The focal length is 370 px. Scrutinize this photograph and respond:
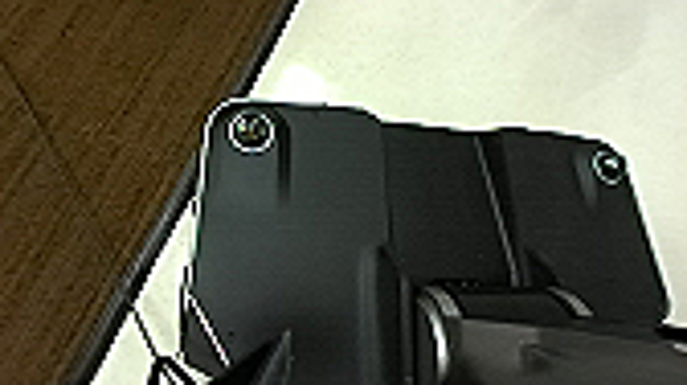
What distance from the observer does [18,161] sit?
25.13 inches

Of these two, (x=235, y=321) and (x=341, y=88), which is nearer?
(x=235, y=321)

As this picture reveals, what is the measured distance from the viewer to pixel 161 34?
0.746m

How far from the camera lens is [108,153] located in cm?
67.2

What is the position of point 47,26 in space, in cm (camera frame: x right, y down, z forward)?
(-55.8, -31.3, 69.7)

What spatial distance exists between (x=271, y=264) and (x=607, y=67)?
113.3 cm

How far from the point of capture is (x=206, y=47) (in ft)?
2.501

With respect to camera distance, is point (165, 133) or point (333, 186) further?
point (165, 133)

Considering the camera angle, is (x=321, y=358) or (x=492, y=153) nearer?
(x=321, y=358)

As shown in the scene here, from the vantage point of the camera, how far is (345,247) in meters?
0.427

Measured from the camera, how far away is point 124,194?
0.662 m

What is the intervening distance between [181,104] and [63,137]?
0.684ft

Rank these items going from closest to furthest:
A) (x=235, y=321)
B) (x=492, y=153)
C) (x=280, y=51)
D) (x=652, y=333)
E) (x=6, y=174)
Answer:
(x=652, y=333) < (x=235, y=321) < (x=492, y=153) < (x=6, y=174) < (x=280, y=51)

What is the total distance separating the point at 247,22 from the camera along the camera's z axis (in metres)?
0.800

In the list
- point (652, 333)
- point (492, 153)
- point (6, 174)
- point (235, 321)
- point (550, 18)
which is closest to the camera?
point (652, 333)

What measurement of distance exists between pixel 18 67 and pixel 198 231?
578 millimetres

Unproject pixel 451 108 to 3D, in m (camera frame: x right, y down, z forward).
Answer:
(0.259, -0.201, 0.885)

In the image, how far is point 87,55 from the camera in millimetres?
703

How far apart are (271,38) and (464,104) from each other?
47.2cm

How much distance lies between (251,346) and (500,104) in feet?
2.709

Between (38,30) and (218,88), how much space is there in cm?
33.5

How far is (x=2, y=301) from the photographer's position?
1.939 ft

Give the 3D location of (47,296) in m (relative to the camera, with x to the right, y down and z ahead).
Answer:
(-0.484, 0.170, 0.605)
